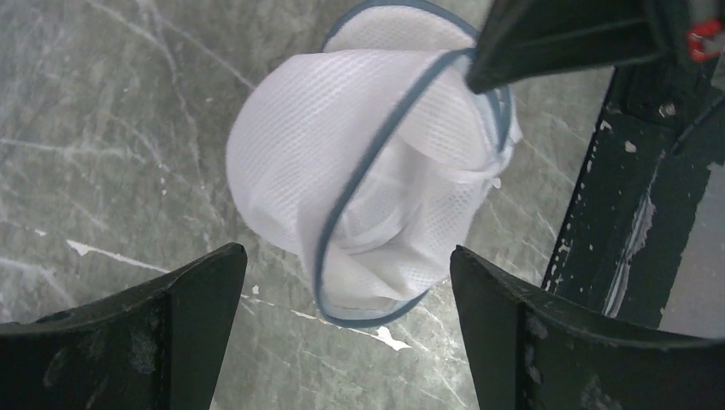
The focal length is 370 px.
lens-to-pixel (509, 388) distance - 89mm
pixel (285, 157) depth estimate - 197mm
which nearer pixel (151, 303) or pixel (547, 100) - Pixel (151, 303)
nearer to lens (pixel (583, 48) / pixel (38, 259)) - Pixel (583, 48)
pixel (112, 327) camera depth - 70mm
3D distance between pixel (509, 388) and pixel (151, 303) - 87mm
